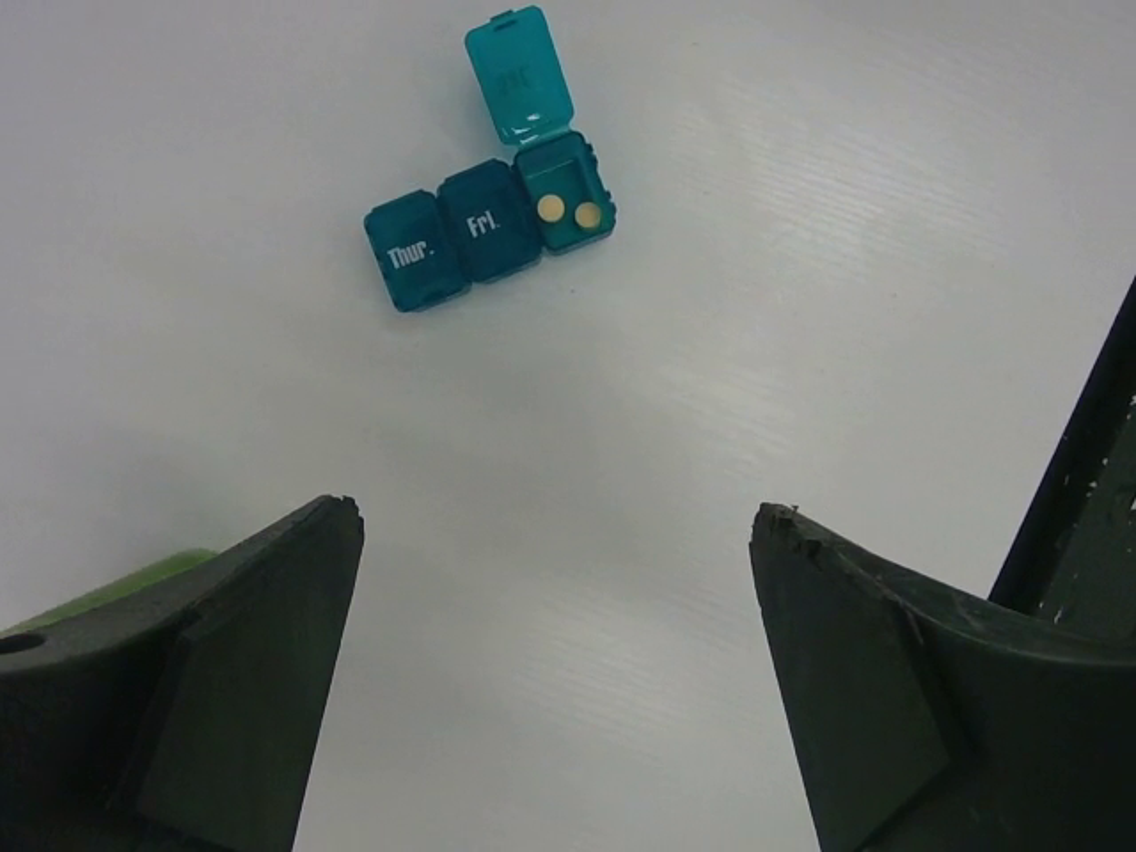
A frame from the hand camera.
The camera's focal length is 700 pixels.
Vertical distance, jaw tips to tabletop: 12.9 cm
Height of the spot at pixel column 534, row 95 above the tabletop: 2.6 cm
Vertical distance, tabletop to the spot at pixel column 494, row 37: 3.6 cm
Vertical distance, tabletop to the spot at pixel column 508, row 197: 2.1 cm
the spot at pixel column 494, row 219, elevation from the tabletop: 2.2 cm
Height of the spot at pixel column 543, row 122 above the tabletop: 2.3 cm
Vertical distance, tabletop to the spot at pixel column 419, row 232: 2.2 cm
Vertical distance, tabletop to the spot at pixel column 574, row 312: 0.0 cm
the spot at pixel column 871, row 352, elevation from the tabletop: 0.0 cm
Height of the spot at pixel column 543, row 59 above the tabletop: 3.1 cm
